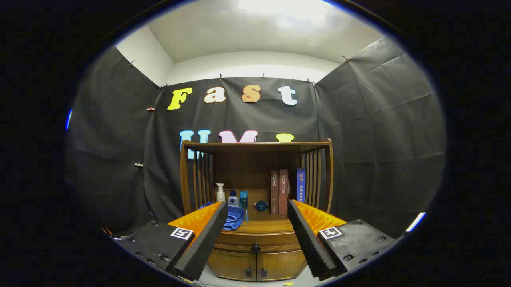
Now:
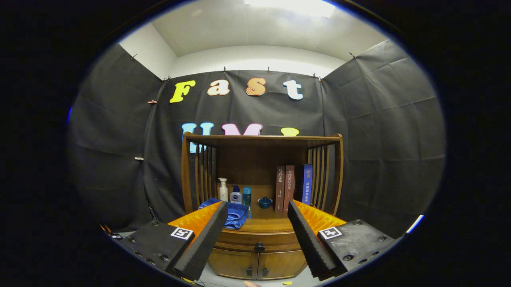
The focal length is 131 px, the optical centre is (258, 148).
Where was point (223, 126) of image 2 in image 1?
[220, 134]
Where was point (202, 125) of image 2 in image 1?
[199, 132]
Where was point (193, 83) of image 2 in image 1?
[190, 90]
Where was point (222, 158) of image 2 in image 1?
[219, 164]
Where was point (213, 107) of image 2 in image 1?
[210, 114]
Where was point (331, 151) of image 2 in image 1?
[322, 155]
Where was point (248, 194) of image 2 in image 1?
[244, 198]
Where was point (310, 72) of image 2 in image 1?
[304, 77]
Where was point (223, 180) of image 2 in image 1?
[220, 185]
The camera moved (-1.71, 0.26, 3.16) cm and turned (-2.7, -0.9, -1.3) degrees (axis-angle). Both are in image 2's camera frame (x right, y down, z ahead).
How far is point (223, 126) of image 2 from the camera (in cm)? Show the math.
Same point in image 1: (220, 134)
Lens distortion: small
Corrected for the turn = (220, 134) rotated by (2.7, 0.9, 1.3) degrees = (222, 127)
Disparity in x = 222 - 223 = -1 px, too small to triangulate
Depth ≈ 108.8 cm
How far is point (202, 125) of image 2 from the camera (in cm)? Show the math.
Same point in image 1: (199, 132)
Lens distortion: too large to triangulate
Depth ≈ 109.2 cm
